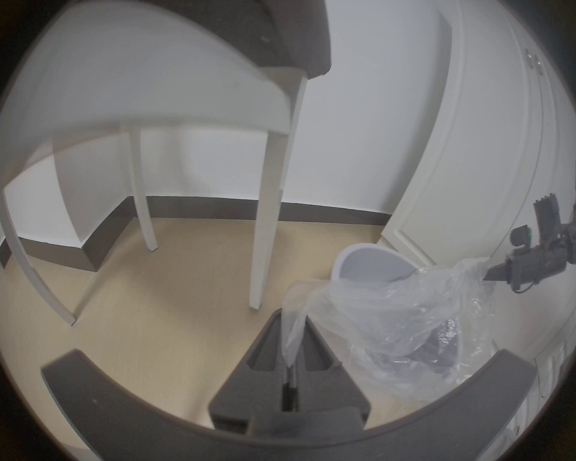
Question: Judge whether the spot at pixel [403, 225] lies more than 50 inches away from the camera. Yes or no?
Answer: No

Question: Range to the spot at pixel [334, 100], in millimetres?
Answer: The spot at pixel [334, 100] sits 445 millimetres from the camera.

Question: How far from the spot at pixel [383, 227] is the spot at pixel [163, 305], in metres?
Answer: The direct distance between the spot at pixel [163, 305] and the spot at pixel [383, 227] works out to 1.158 metres.

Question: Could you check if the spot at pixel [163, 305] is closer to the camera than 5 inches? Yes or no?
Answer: No

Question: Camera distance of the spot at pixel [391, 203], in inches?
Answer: Along the camera's viewing axis, the spot at pixel [391, 203] is 33.9 inches out.

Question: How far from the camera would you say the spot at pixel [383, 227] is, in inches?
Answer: The distance between the lens and the spot at pixel [383, 227] is 36.9 inches.

